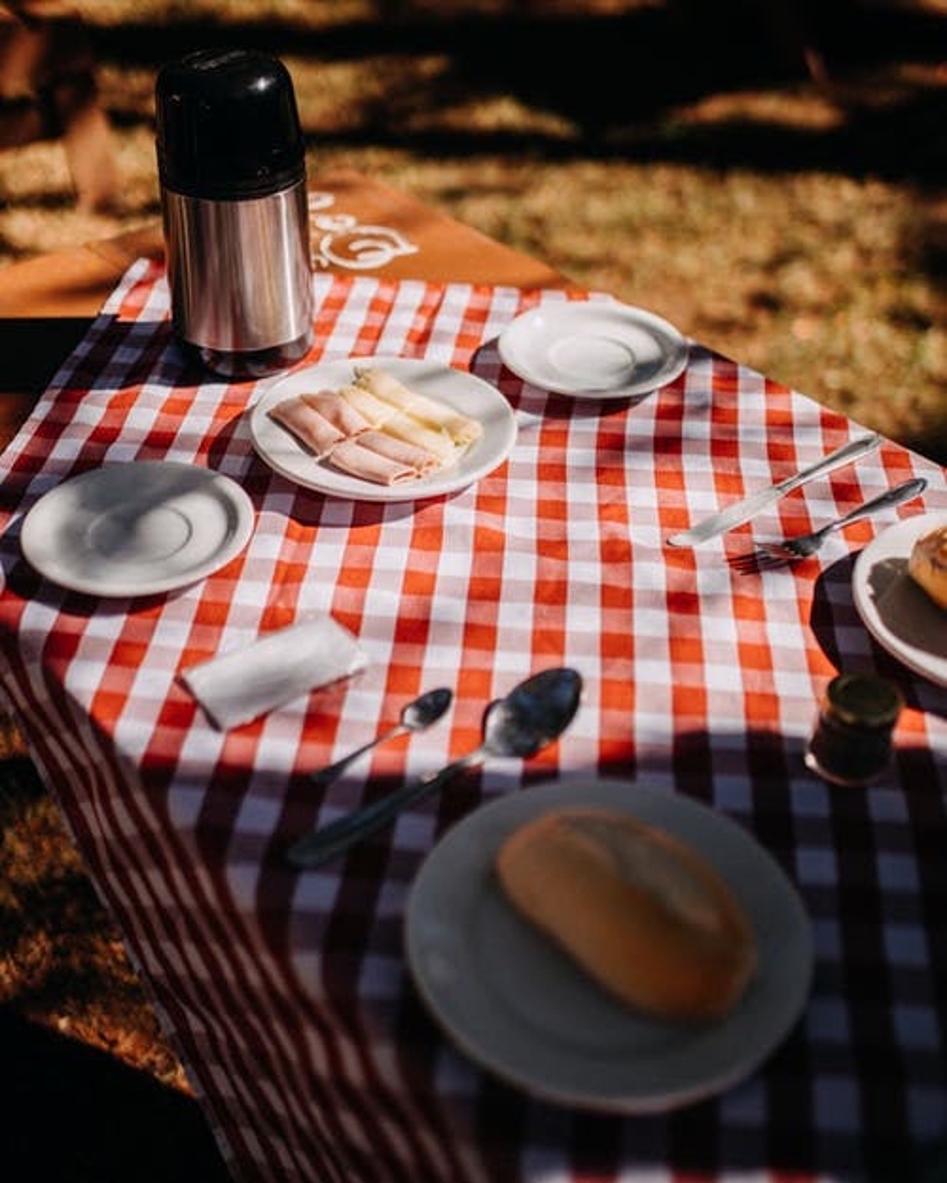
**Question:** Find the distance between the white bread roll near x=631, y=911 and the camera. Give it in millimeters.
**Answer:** Around 906 mm.

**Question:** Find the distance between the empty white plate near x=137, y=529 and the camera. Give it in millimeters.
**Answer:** Around 1177 mm.

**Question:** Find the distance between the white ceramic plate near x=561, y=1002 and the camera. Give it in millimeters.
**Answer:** Around 915 mm.

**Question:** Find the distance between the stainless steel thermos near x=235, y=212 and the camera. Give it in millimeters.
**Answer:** Around 1260 mm.

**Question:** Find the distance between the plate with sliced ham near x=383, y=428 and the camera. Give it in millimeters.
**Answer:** Around 1262 mm.

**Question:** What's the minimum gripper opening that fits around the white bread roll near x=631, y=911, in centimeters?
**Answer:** Approximately 7.9 cm.

